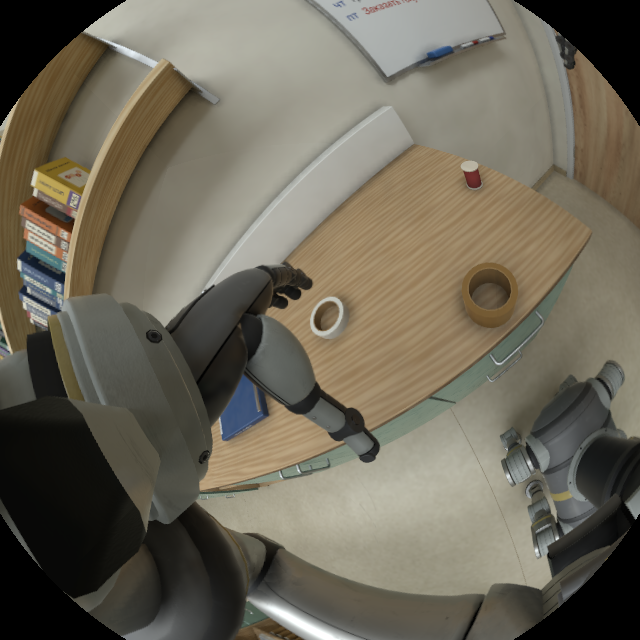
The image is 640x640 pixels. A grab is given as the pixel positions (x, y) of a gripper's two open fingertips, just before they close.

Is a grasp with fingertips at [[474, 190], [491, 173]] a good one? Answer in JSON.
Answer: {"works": false, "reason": "slips"}

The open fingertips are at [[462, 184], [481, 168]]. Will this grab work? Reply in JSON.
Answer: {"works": true}

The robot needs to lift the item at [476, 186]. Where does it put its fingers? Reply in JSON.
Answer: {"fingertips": [[460, 177], [484, 174]]}

